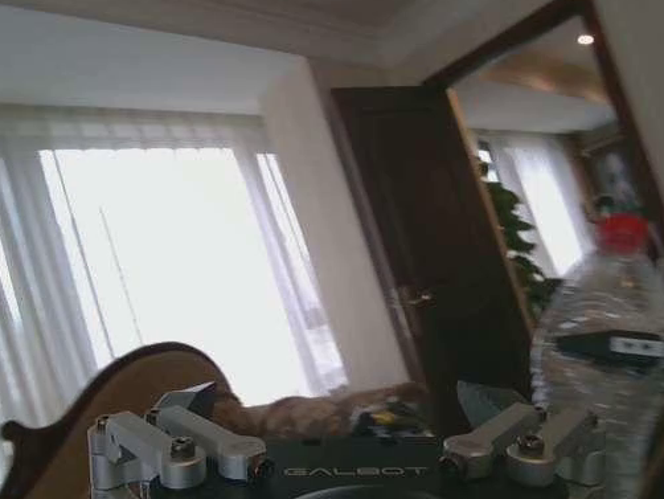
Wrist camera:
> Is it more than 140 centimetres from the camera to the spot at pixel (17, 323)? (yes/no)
yes
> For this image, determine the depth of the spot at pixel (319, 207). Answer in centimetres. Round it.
roughly 263 centimetres
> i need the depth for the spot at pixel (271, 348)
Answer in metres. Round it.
roughly 2.98 metres
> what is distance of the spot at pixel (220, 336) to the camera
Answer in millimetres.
roughly 2772 millimetres
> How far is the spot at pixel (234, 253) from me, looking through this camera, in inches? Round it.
roughly 119 inches
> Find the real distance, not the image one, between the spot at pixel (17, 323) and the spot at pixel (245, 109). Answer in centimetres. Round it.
roughly 165 centimetres
